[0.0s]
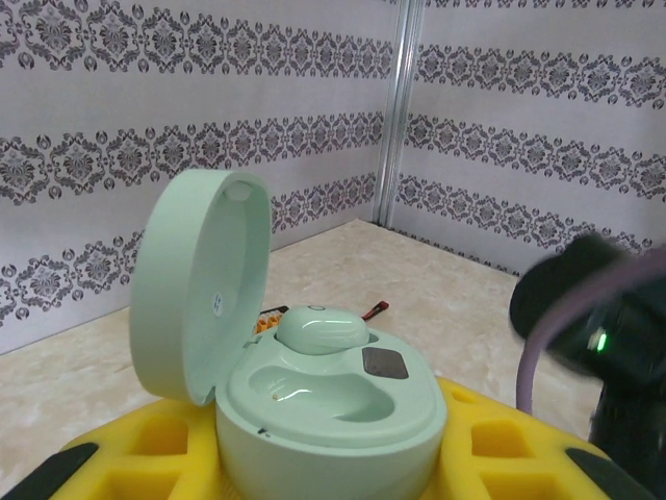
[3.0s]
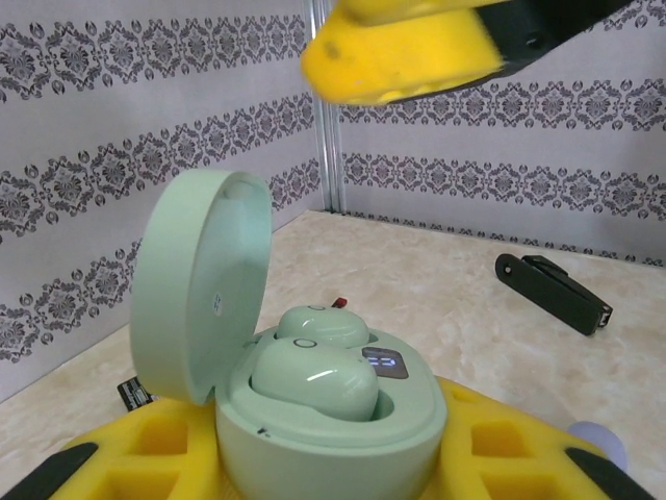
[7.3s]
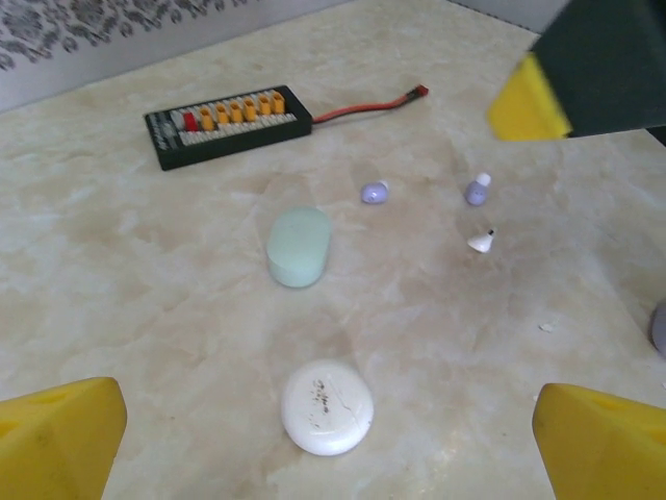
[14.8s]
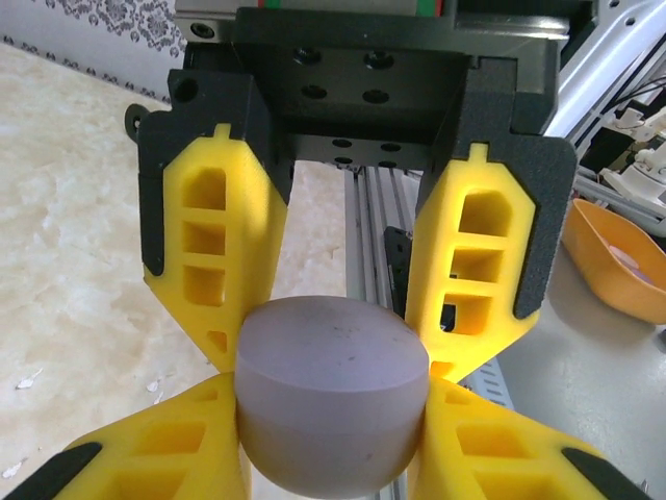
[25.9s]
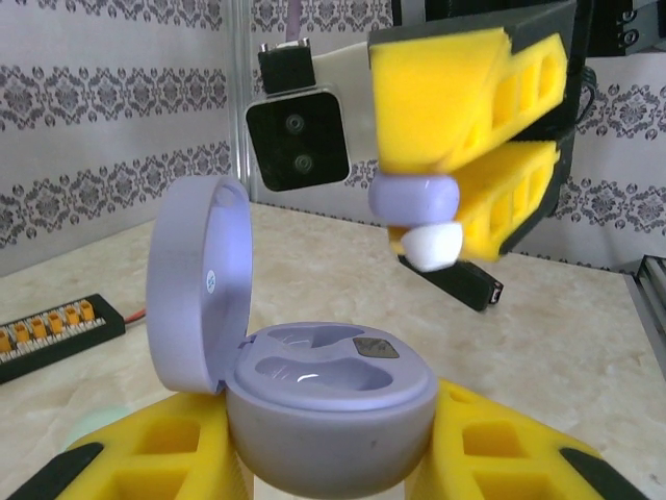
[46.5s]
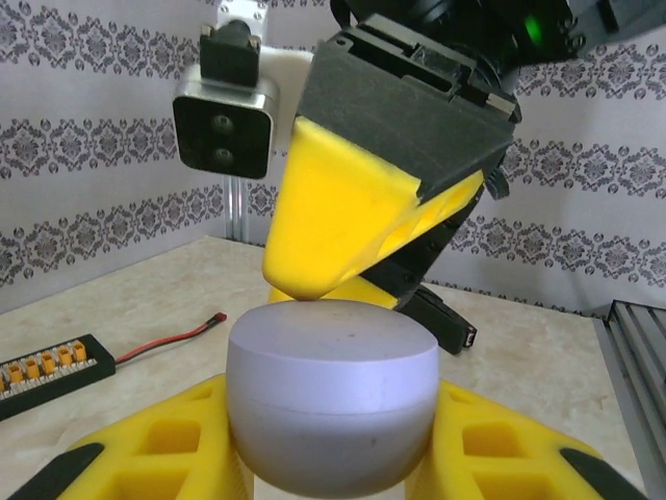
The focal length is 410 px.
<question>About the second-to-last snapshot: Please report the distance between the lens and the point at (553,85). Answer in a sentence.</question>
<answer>The z-distance from the camera to the point at (553,85) is 4 inches.</answer>
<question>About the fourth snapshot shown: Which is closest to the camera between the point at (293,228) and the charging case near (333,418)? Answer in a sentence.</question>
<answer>Comparing the point at (293,228) with the charging case near (333,418), the nearer to the camera is the charging case near (333,418).</answer>
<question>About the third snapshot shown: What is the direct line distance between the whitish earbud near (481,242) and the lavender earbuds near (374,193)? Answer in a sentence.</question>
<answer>The estimated distance from the lavender earbuds near (374,193) to the whitish earbud near (481,242) is 4 inches.</answer>
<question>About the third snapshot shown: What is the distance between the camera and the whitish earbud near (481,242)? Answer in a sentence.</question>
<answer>The picture puts the whitish earbud near (481,242) at a depth of 12 inches.</answer>
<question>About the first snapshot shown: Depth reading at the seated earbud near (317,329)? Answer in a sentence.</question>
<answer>Relative to the camera, the seated earbud near (317,329) sits at a depth of 3 inches.</answer>
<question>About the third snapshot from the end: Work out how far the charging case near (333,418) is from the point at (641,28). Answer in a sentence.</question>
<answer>As the crow flies, the charging case near (333,418) to the point at (641,28) is 14 inches.</answer>
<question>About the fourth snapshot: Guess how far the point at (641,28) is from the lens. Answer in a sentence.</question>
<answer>In camera coordinates, the point at (641,28) has a depth of 11 inches.</answer>
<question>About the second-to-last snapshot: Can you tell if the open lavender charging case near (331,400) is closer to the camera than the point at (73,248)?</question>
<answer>Yep.</answer>
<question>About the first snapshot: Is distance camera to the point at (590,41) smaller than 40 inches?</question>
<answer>Yep.</answer>
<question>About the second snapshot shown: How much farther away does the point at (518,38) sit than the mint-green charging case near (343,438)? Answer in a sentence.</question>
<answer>Relative to the mint-green charging case near (343,438), the point at (518,38) is further back by 3 inches.</answer>
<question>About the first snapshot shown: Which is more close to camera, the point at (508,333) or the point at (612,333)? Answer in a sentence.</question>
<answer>Of the two, the point at (508,333) and the point at (612,333), the one nearest the camera is the point at (612,333).</answer>
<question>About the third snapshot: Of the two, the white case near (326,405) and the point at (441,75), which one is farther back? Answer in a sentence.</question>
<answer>For the white case near (326,405) versus the point at (441,75), the deeper object is the point at (441,75).</answer>
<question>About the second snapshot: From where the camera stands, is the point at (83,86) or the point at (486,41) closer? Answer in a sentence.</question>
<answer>The point at (83,86) and the point at (486,41) differ in depth, and the closer of them is the point at (486,41).</answer>
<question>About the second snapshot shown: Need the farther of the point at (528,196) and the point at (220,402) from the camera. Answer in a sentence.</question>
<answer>Comparing how far the point at (528,196) and the point at (220,402) are from the camera, the farther is the point at (528,196).</answer>
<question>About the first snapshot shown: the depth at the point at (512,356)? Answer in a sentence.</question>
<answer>The range from the camera to the point at (512,356) is 21 inches.</answer>
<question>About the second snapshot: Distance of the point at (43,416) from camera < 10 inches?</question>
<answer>Nope.</answer>
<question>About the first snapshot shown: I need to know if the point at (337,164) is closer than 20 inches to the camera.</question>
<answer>Nope.</answer>
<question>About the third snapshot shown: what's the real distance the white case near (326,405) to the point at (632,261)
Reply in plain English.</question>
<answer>Straight-line distance, the white case near (326,405) to the point at (632,261): 10 inches.</answer>
